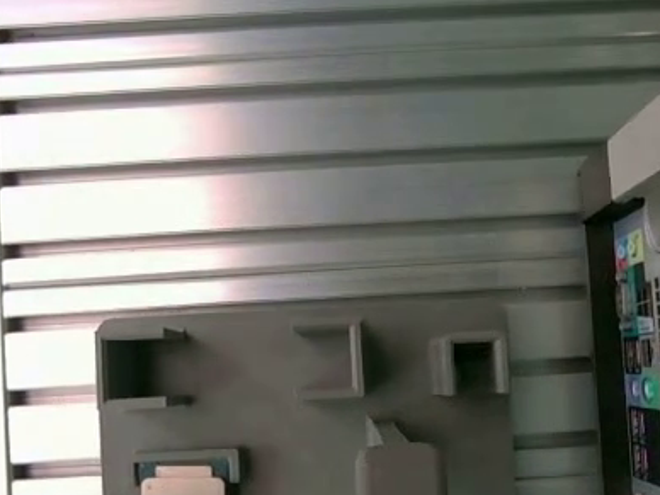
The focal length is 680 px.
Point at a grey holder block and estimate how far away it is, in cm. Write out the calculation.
Position in the image: (470, 361)
Edges: (431, 364), (507, 364)
Span in pixels = 507 − 431 = 76 px
Actual span ≈ 3.7 cm
Depth = focal length × actual span / span in pixels = 680 × 3.7 / 76 = 33.1 cm
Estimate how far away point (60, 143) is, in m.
0.368
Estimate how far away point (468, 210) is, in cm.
36.8
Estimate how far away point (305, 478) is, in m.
0.357
